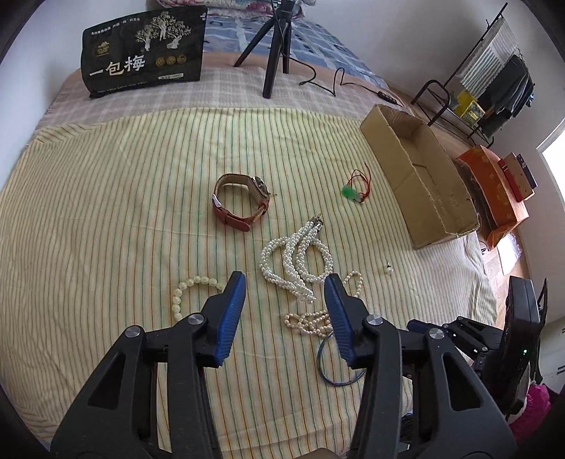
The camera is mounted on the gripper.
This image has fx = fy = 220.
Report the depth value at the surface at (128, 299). 0.151m
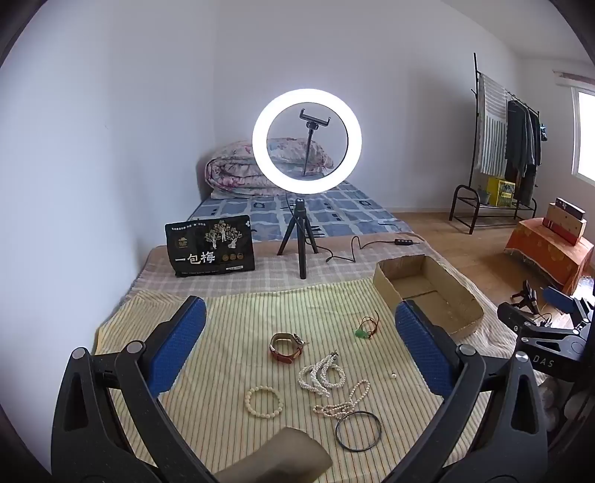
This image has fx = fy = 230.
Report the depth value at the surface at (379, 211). 1.112m
